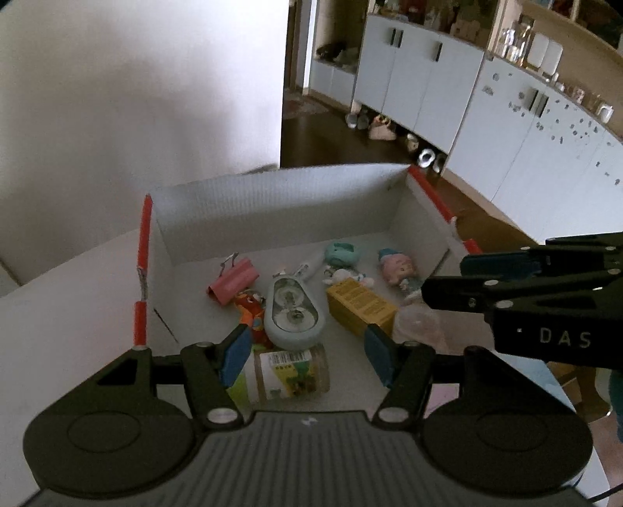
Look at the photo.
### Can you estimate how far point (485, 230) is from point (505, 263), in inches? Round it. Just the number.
12

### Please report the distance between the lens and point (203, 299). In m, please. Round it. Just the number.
0.29

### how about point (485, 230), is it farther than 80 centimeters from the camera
No.

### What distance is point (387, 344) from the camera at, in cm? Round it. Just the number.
10

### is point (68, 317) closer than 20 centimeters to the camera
No.

